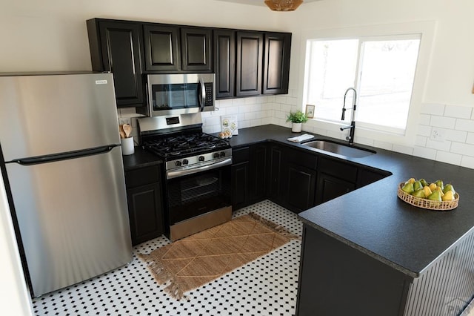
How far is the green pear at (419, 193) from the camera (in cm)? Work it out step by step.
Endpoints: (411, 194), (425, 194)
Actual span ≈ 8.6 cm
Span in the image = 425 − 411 = 14 px
Focal length ≈ 310 px
Depth = focal length × actual span ÷ span in the image = 310 × 8.6 ÷ 14 = 190.4 cm
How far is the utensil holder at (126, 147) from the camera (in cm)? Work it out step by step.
Endpoints: (127, 137), (127, 155)
Actual span ≈ 17.6 cm
Span in the image = 155 − 137 = 18 px
Depth = focal length × actual span ÷ span in the image = 310 × 17.6 ÷ 18 = 303.1 cm
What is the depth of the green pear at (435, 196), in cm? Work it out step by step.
Endpoints: (427, 197), (441, 197)
Actual span ≈ 8.4 cm
Span in the image = 441 − 427 = 14 px
Depth = focal length × actual span ÷ span in the image = 310 × 8.4 ÷ 14 = 186.0 cm
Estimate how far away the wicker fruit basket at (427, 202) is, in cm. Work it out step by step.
Endpoints: (396, 192), (458, 204)
Actual span ≈ 38.5 cm
Span in the image = √((458 − 396)² + (204 − 192)²) = 63 px
Depth = focal length × actual span ÷ span in the image = 310 × 38.5 ÷ 63 = 189.4 cm
